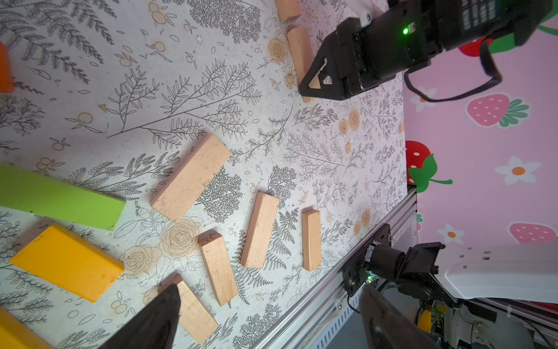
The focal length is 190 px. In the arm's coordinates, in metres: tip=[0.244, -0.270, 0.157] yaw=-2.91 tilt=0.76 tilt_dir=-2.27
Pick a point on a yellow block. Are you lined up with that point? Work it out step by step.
Yellow block: at (64, 259)
Spot straight below the gripper: (189, 226)
Gap right in the picture ≈ -0.093 m
Gap up in the picture ≈ -0.005 m
Picture right, in the arm's axes = (cos(yaw), sin(yaw)) = (cos(-2.91), sin(-2.91)) = (-0.973, -0.230)
Picture up, in the arm's axes = (-sin(yaw), cos(yaw)) = (0.230, -0.973)
Move = gap right × picture right + gap up × picture up = -0.093 × (-0.973, -0.230) + (-0.005) × (0.230, -0.973) = (0.089, 0.026) m
Goal = tip + move = (0.244, -0.270) + (0.089, 0.026) = (0.333, -0.244) m
Distance to move = √(0.089² + 0.026²) = 0.093 m
Lined up (within 0.02 m)? 0.093 ≥ 0.02, so no
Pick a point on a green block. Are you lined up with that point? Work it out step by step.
Green block: at (90, 207)
Spot straight below the gripper: (189, 226)
Gap right in the picture ≈ -0.077 m
Gap up in the picture ≈ 0.031 m
Picture right, in the arm's axes = (cos(yaw), sin(yaw)) = (cos(-2.91), sin(-2.91)) = (-0.973, -0.230)
Picture up, in the arm's axes = (-sin(yaw), cos(yaw)) = (0.230, -0.973)
Move = gap right × picture right + gap up × picture up = -0.077 × (-0.973, -0.230) + 0.031 × (0.230, -0.973) = (0.082, -0.012) m
Goal = tip + move = (0.244, -0.270) + (0.082, -0.012) = (0.326, -0.282) m
Distance to move = √(0.082² + (-0.012)²) = 0.083 m
Lined up (within 0.02 m)? 0.083 ≥ 0.02, so no
